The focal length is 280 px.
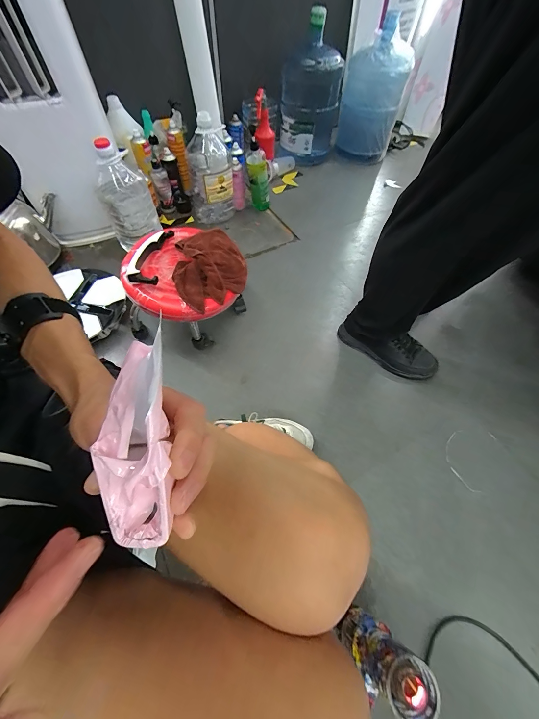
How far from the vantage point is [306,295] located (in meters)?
0.987

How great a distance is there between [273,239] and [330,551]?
1.091 meters

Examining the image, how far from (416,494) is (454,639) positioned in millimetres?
236

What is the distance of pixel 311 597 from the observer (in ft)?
0.578

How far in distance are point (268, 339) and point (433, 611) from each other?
710mm

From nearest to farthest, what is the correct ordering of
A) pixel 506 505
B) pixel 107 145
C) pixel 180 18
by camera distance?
pixel 506 505, pixel 107 145, pixel 180 18

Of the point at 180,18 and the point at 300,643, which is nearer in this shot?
the point at 300,643

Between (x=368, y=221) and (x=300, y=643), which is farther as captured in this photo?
(x=368, y=221)

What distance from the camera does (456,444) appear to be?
693 mm

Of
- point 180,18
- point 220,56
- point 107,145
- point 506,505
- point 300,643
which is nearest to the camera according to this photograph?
point 300,643

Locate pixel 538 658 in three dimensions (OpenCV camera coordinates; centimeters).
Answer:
(47.8, 53.0, 50.3)

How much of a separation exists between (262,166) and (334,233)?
37.9 cm

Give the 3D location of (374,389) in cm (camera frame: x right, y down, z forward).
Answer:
(28.6, 8.1, 77.5)

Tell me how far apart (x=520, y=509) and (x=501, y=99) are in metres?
0.756

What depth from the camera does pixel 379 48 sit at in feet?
3.681

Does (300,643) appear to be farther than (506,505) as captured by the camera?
No

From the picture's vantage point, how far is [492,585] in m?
0.558

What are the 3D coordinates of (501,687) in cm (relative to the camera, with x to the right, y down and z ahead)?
(38.3, 54.1, 46.7)

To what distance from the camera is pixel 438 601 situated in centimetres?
53.4

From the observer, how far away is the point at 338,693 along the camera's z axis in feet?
0.544

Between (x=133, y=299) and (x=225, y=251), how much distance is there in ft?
0.862

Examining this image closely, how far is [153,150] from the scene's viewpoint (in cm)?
110.3

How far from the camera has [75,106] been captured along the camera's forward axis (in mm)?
807
